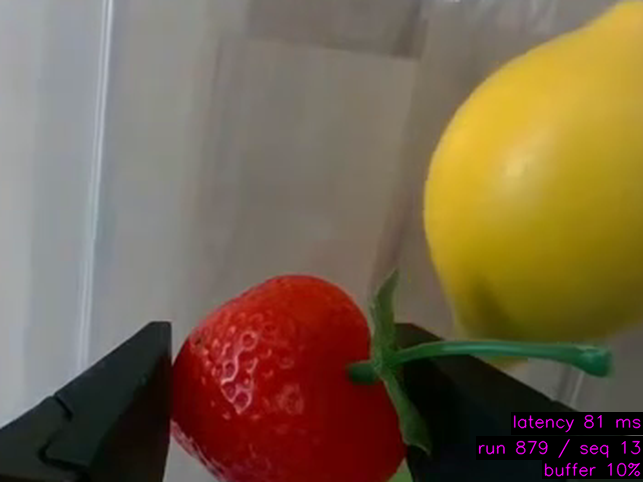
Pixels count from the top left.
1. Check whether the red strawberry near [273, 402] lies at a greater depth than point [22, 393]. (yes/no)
No
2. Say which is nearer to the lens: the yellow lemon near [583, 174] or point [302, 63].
The yellow lemon near [583, 174]
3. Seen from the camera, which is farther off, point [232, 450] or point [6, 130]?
Point [6, 130]
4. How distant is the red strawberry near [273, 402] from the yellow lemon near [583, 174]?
About 5.2 centimeters
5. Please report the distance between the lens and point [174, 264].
About 14.5 centimeters
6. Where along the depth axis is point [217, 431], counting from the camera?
About 8.7 centimeters
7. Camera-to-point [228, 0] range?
About 13.1 centimeters
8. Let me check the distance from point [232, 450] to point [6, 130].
About 11.0 centimeters
